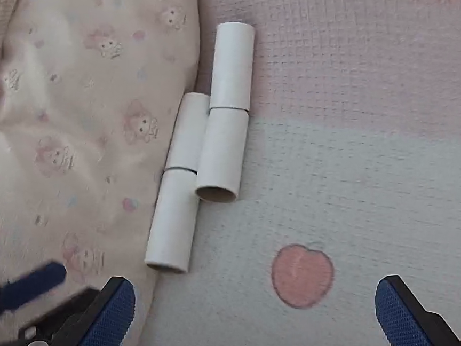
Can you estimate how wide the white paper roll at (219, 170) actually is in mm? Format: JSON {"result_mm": 42}
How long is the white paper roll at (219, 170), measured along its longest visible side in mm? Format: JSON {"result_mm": 95}
